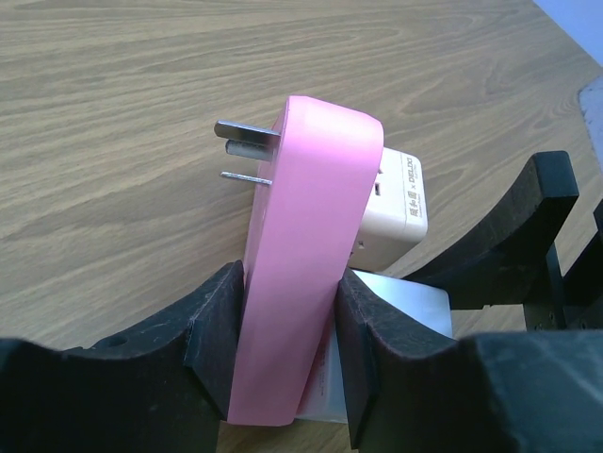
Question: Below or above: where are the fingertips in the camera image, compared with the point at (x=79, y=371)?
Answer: Above

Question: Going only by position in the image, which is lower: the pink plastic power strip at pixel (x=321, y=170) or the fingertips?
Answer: The fingertips

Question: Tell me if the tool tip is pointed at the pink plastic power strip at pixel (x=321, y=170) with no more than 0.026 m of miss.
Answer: No

